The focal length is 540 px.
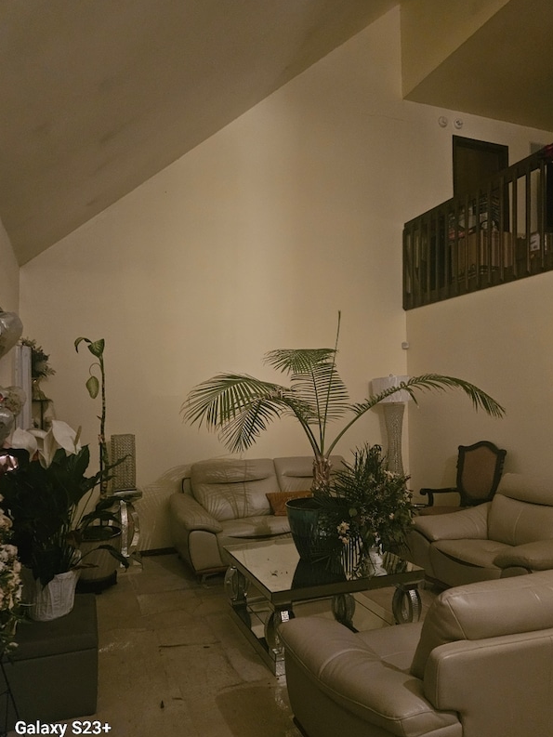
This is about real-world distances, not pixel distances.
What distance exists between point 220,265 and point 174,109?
1896mm

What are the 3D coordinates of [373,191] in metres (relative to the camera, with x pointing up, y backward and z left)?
(1.88, -5.79, -1.03)

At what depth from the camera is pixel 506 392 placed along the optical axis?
14.7 ft

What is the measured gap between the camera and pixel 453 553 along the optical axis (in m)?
3.43

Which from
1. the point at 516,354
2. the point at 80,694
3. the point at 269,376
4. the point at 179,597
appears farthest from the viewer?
the point at 269,376

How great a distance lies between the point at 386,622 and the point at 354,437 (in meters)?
2.59

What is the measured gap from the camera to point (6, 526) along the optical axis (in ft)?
6.09

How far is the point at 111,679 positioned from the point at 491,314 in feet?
12.8

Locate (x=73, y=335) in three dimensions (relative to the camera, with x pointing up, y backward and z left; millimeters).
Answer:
(287, -4650, 1745)

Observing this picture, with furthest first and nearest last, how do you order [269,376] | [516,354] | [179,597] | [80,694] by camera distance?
1. [269,376]
2. [516,354]
3. [179,597]
4. [80,694]

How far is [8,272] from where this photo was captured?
11.7 feet

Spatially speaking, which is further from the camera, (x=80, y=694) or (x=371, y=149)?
(x=371, y=149)

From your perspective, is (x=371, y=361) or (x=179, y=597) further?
(x=371, y=361)

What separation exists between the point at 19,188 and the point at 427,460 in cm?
434

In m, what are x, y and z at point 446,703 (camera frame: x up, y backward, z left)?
(-0.88, -1.40, -0.45)

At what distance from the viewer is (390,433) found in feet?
18.2

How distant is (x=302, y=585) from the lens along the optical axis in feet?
8.79

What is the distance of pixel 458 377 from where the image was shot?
16.5 feet

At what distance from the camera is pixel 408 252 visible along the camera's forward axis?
5810mm

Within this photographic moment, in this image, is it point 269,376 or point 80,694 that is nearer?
point 80,694

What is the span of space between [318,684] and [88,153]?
2.78 metres

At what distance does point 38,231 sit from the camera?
3.82 meters

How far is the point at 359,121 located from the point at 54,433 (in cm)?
448
